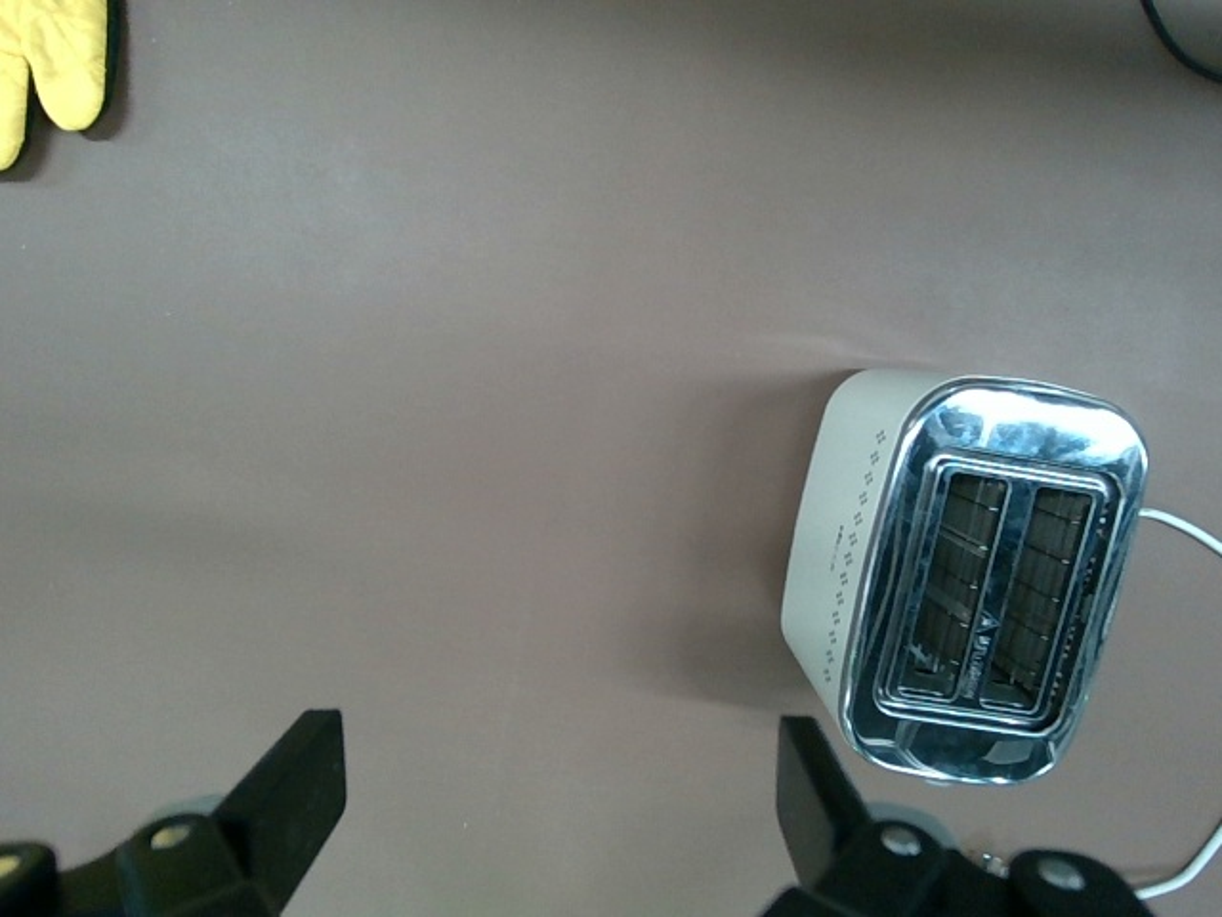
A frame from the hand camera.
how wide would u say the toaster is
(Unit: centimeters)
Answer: About 21.1 centimeters.
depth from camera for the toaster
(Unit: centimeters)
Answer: It's about 45.6 centimeters away.
